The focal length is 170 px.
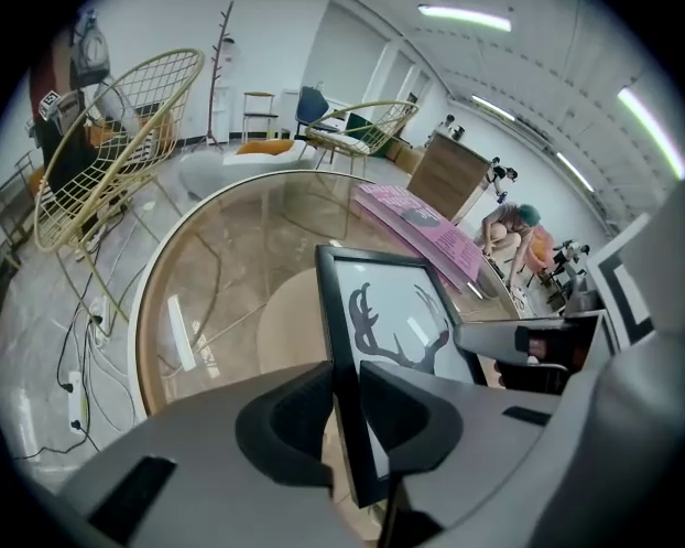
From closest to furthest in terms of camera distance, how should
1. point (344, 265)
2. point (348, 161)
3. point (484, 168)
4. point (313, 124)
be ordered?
point (344, 265), point (313, 124), point (484, 168), point (348, 161)

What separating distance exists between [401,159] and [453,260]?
13.119ft

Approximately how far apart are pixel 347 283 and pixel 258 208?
20.3cm

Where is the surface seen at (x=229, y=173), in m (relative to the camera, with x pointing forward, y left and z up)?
(0.639, 0.538, 0.481)

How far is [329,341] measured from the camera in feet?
0.341

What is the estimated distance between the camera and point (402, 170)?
3093 mm

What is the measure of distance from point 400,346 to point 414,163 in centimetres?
394.5

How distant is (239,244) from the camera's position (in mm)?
200

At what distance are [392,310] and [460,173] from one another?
1346 millimetres

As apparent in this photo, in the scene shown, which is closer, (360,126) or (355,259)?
(355,259)

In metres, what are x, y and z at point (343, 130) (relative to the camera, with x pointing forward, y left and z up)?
(2.326, -0.003, 2.437)

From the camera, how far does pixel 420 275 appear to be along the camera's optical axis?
0.482ft

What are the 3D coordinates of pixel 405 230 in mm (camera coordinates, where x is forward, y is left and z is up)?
(237, -95, 65)

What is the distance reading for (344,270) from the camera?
0.130 meters

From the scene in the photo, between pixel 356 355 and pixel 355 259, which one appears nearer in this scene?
pixel 356 355

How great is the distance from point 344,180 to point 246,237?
0.842ft

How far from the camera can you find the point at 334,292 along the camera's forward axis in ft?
0.390

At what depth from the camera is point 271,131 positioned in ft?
5.916

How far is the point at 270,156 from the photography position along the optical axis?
680 millimetres

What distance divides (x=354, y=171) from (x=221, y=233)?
7.002 feet

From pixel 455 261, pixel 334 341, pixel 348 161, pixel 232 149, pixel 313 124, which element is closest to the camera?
pixel 334 341

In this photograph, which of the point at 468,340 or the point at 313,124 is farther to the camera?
the point at 313,124

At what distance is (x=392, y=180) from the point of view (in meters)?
2.211
